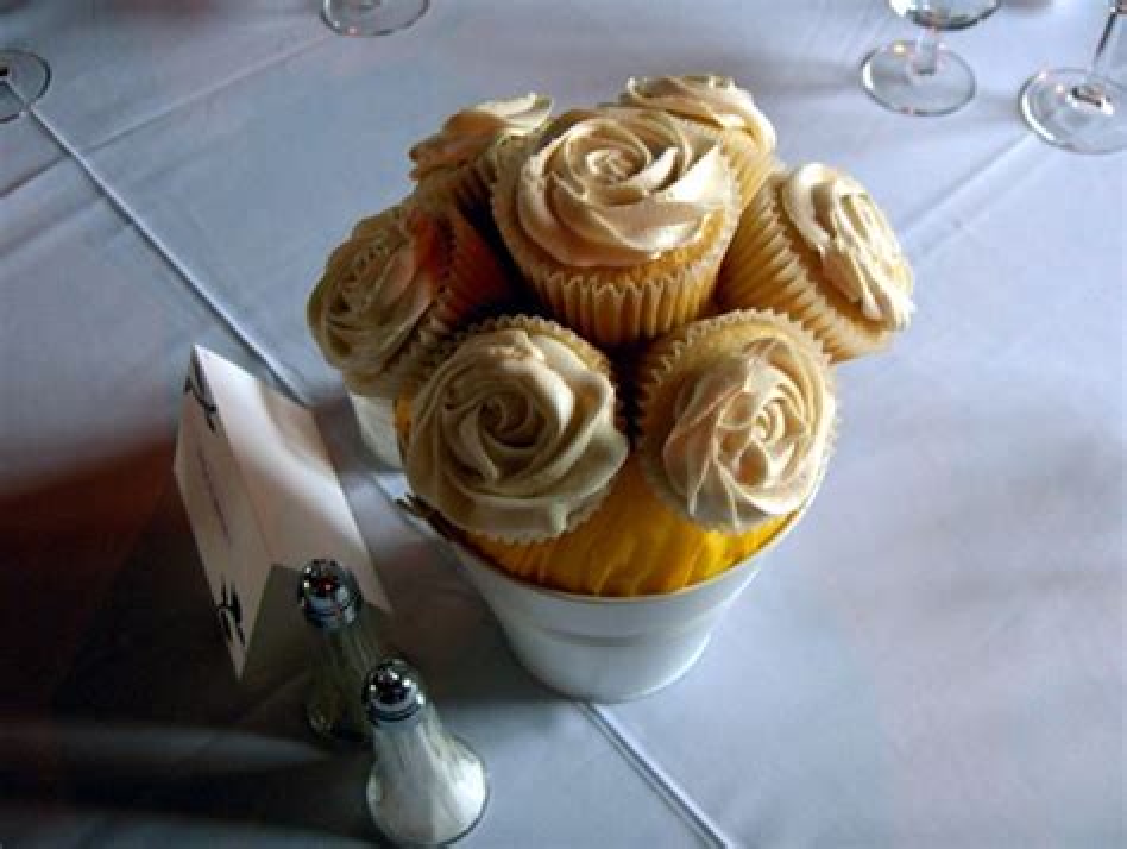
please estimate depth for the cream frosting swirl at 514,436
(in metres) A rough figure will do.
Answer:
Close to 0.61 m.
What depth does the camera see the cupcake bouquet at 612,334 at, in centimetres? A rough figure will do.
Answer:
That's 66 cm.
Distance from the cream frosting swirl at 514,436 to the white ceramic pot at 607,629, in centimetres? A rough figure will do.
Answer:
Close to 11 cm.
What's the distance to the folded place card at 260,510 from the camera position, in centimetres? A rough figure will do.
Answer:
Looks like 72 cm.
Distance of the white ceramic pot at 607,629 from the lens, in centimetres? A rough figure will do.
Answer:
It's 68 cm away.
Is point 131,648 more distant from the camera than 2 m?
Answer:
No
